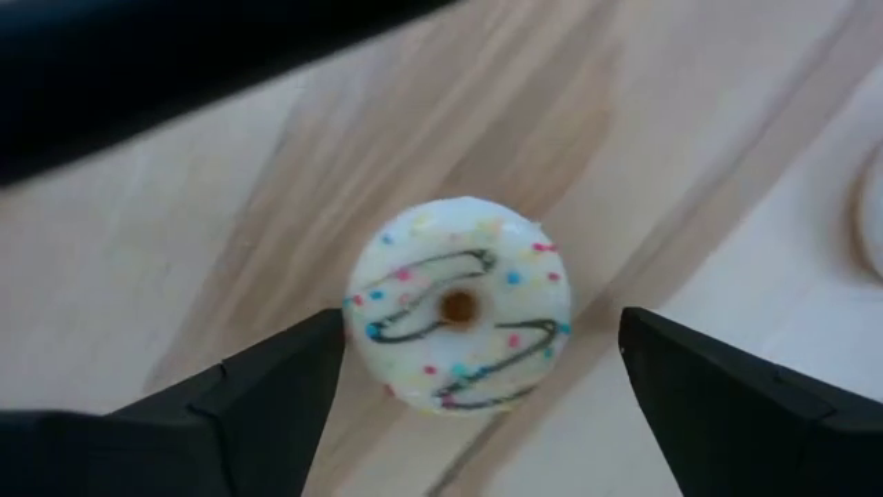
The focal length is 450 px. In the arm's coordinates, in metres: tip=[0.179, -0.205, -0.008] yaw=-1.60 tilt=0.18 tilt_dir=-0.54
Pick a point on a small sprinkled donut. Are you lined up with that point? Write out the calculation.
Small sprinkled donut: at (458, 304)
Spot straight below the gripper: (486, 331)
Error right in the picture ≈ -0.007 m
Error up in the picture ≈ 0.010 m
Picture right, in the arm's axes = (cos(yaw), sin(yaw)) = (cos(-1.60), sin(-1.60)) = (-0.029, -1.000)
Picture up, in the arm's axes = (-sin(yaw), cos(yaw)) = (1.000, -0.029)
Move = error right × picture right + error up × picture up = -0.007 × (-0.029, -1.000) + 0.010 × (1.000, -0.029) = (0.010, 0.007) m
New position = tip + move = (0.179, -0.205) + (0.010, 0.007) = (0.189, -0.198) m
Length of the move = √(0.010² + 0.007²) = 0.012 m
Lined up (within 0.02 m)? 0.012 < 0.02, so yes
